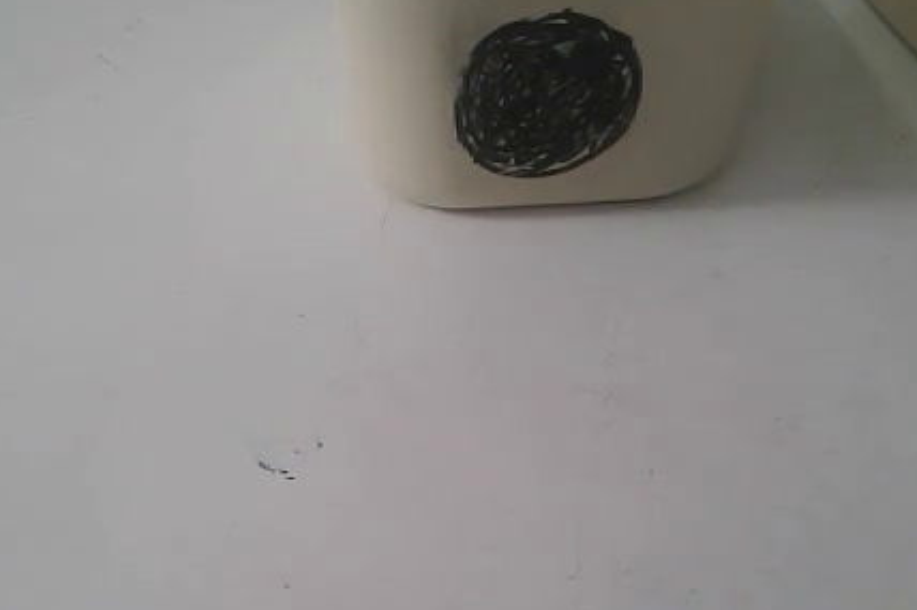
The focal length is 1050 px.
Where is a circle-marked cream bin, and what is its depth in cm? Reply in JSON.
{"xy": [560, 90], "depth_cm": 38.3}
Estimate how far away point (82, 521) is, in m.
0.311
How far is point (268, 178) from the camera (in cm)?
45.5
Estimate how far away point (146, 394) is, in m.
0.352
